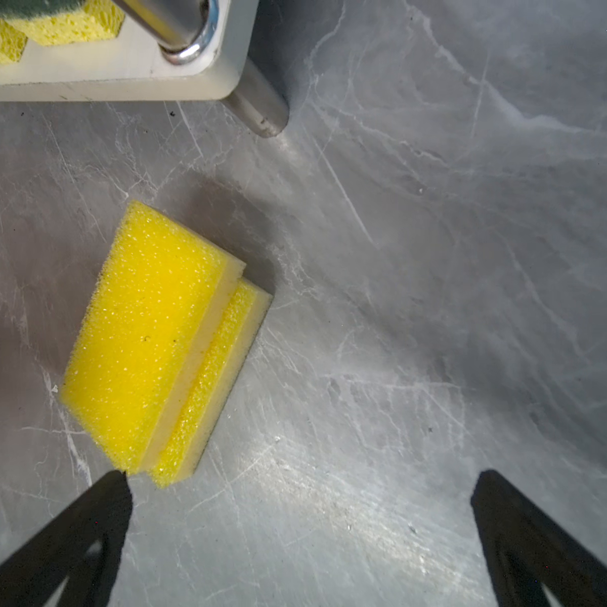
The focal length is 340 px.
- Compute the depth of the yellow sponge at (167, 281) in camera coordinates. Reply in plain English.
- The yellow sponge at (167, 281) sits about 6.4 in away.
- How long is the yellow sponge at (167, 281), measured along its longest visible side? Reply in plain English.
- It's about 4.5 in long.
